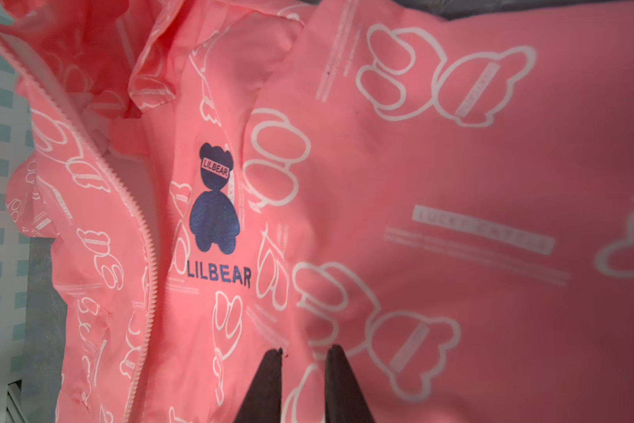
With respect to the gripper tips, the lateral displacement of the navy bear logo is 6.0 centimeters to the left.
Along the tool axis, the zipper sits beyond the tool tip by 11.5 centimeters.
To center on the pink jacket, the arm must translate right.
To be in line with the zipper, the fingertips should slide 17.6 centimeters to the left.
